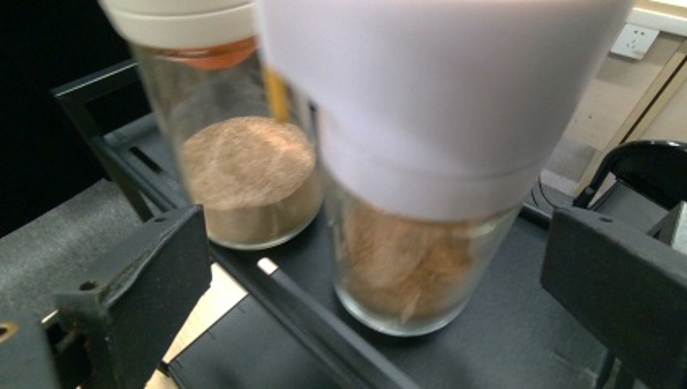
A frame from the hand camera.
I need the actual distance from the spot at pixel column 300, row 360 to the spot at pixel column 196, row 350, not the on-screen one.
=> 12.6 centimeters
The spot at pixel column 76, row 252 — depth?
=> 124.0 centimeters
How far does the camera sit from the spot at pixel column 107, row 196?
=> 139.8 centimeters
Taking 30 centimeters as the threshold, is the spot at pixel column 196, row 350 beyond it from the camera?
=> yes
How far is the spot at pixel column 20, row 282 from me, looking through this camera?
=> 116.8 centimeters
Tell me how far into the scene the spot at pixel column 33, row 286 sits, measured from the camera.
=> 116.1 centimeters
